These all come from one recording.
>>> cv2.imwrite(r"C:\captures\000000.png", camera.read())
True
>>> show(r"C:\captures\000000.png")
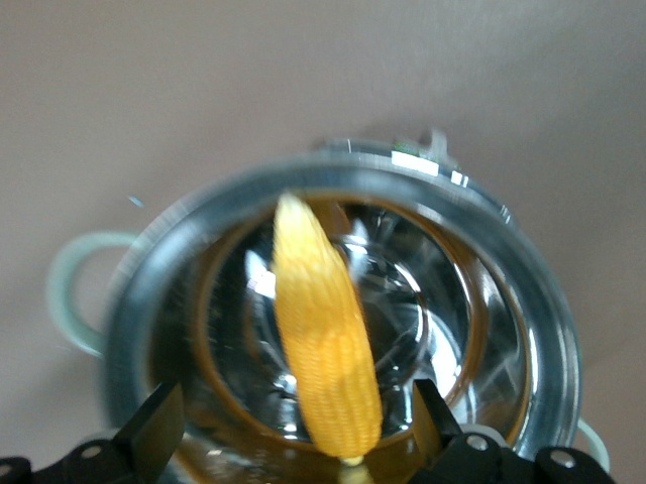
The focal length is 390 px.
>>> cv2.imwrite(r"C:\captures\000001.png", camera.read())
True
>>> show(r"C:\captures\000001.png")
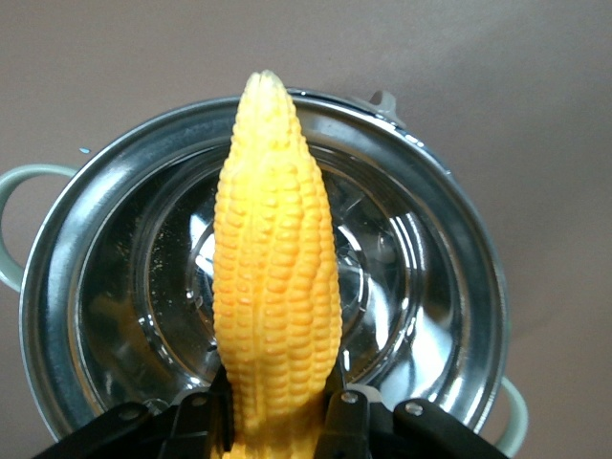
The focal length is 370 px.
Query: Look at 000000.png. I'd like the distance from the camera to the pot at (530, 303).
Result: 7.4 inches
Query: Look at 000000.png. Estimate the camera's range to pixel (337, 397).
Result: 8.2 inches
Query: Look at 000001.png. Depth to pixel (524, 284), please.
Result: 12.3 inches
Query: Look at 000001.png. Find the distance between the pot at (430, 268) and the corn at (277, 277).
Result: 4.1 inches
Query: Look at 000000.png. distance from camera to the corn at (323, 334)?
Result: 7.7 inches
